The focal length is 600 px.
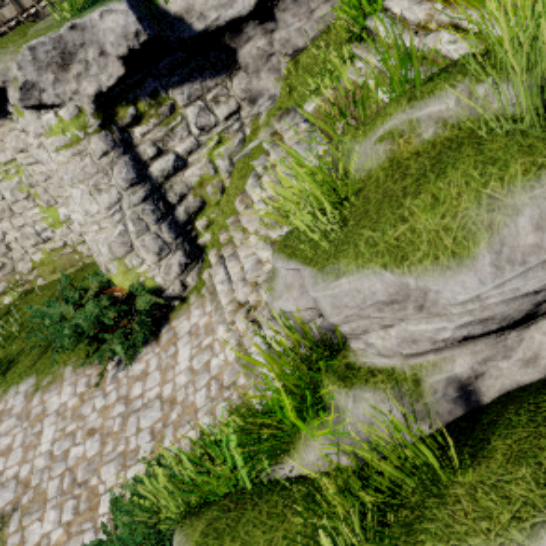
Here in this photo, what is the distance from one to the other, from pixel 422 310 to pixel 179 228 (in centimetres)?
833

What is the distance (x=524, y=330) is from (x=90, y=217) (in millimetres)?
8930

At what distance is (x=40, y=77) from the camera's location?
420 inches

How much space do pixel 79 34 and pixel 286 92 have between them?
10.8 ft

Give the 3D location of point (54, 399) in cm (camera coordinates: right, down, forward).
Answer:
(-379, 237, 1140)

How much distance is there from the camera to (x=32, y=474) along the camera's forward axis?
1008cm

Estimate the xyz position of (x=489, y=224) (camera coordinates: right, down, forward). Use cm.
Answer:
(128, -28, 347)

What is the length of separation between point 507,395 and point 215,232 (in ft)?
27.6

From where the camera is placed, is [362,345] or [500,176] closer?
[500,176]

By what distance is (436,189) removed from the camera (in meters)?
3.67

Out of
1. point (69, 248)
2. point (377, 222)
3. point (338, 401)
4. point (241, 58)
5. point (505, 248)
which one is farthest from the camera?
point (69, 248)

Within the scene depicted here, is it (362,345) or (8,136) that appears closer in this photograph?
(362,345)

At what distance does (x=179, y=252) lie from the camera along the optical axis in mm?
11540

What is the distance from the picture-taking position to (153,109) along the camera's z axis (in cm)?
1138

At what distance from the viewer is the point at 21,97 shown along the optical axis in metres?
10.9

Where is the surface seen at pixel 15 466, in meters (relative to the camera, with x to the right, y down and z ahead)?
(-4.18, 3.30, 10.48)

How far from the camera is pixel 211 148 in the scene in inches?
463

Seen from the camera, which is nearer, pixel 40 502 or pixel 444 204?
pixel 444 204

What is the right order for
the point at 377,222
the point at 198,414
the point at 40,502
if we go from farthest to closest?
the point at 40,502 > the point at 198,414 > the point at 377,222

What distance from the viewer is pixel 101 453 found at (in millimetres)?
9531

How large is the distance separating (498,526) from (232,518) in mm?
2209

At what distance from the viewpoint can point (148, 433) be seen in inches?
365

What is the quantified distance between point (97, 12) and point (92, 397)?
5849 mm
